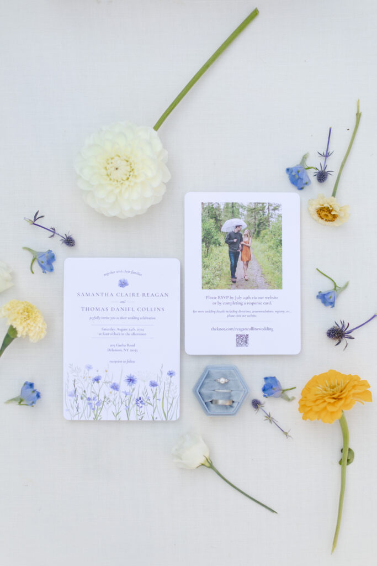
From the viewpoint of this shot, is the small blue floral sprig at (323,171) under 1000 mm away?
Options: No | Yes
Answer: Yes
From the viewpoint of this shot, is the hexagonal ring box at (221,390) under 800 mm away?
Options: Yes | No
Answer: Yes
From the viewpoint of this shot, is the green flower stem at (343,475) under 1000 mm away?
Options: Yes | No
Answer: Yes
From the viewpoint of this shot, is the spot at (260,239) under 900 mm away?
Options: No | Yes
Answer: Yes
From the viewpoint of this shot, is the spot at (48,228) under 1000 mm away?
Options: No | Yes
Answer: Yes
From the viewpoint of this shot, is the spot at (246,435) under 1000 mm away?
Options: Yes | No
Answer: Yes
